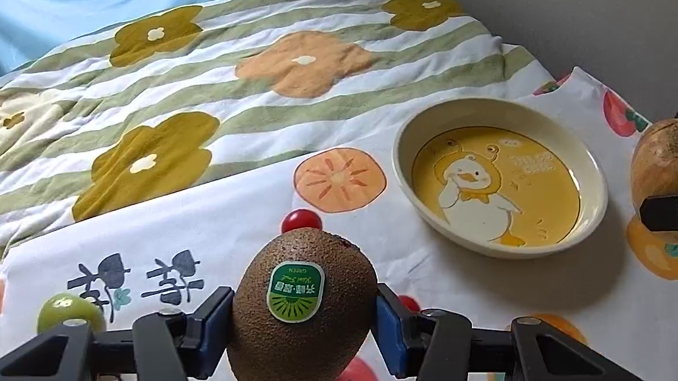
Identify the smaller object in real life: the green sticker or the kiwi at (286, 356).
the green sticker

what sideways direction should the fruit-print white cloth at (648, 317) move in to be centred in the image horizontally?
left

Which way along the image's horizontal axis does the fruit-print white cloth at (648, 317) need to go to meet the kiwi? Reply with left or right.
left

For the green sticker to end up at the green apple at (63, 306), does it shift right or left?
left

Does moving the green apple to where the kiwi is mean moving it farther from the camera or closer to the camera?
closer

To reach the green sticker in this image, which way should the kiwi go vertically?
up

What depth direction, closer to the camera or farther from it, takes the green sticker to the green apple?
farther

